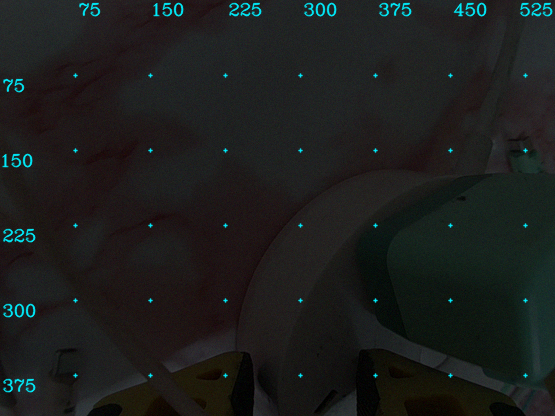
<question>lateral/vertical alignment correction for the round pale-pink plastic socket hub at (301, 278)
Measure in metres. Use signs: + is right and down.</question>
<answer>[+0.006, -0.020]</answer>
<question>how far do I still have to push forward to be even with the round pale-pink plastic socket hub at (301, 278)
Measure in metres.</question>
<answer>0.006</answer>
